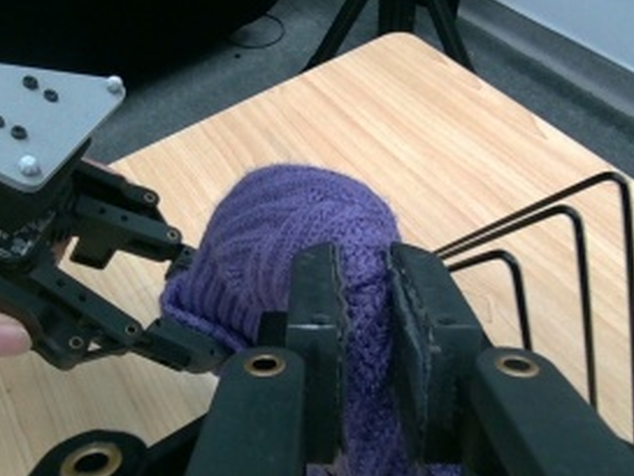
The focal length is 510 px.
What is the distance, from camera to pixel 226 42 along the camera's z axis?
5.503 ft

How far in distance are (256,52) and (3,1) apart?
696 mm

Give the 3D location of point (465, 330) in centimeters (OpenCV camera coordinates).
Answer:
(2.3, 1.4, 7.6)

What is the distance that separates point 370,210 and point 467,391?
74 mm

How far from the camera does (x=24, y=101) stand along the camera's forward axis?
0.171 m

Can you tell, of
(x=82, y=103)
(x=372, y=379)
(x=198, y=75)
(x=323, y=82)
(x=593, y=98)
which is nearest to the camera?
(x=372, y=379)

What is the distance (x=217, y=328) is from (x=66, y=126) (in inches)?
3.98

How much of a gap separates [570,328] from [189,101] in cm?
137.4

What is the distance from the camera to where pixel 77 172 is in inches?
9.01

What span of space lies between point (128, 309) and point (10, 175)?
0.229 meters

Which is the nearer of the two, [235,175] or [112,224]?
[112,224]

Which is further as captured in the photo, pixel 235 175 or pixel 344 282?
pixel 235 175

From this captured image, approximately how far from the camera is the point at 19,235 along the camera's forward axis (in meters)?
0.197

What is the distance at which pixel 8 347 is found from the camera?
7.36 inches

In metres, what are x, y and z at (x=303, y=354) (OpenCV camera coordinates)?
(-0.002, 0.018, 0.077)

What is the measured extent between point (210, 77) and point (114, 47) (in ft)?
0.916

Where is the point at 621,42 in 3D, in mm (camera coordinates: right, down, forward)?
(772, -494, 1281)

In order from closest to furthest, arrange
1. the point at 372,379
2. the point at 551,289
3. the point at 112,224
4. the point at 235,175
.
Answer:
the point at 372,379 < the point at 112,224 < the point at 551,289 < the point at 235,175

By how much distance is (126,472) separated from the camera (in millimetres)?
54

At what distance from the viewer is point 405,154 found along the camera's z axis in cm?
44.4

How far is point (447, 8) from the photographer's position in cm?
132.4

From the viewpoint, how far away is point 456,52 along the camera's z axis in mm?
1346

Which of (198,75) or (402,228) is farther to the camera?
(198,75)
